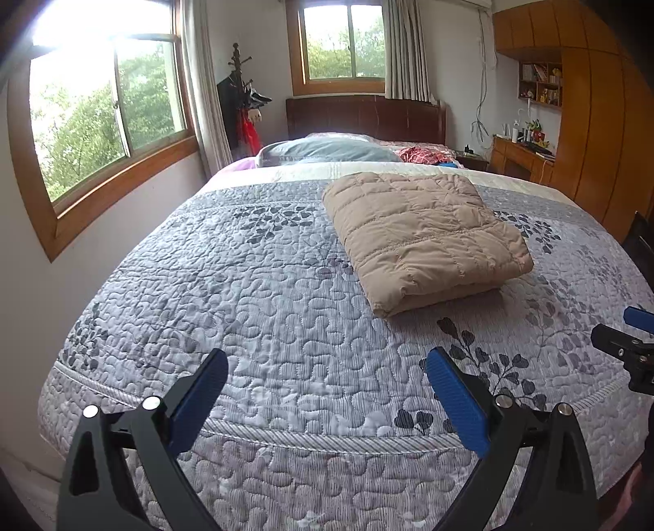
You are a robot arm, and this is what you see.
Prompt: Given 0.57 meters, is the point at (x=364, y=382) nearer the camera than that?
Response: Yep

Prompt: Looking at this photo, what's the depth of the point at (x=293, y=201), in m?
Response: About 0.559 meters from the camera.

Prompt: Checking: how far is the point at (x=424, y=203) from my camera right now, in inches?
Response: Depth: 12.8 inches.

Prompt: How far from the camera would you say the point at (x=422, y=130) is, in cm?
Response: About 228.0 centimeters.

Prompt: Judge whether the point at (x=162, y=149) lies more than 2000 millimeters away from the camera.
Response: Nope

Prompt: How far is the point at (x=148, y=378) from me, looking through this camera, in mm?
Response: 235 millimeters.

